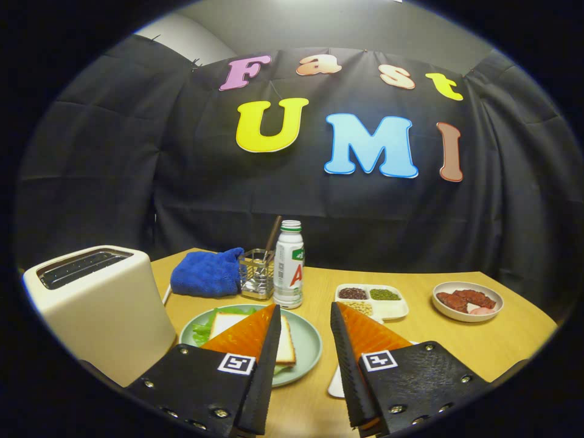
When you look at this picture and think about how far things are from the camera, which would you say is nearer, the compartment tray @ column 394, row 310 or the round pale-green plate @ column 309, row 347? the round pale-green plate
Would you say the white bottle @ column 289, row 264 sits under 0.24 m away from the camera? no
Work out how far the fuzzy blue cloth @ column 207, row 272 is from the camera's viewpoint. 0.409 m
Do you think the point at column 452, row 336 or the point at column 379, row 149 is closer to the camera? the point at column 452, row 336
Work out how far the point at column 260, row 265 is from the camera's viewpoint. 0.402 m
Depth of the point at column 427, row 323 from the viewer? 0.274 m
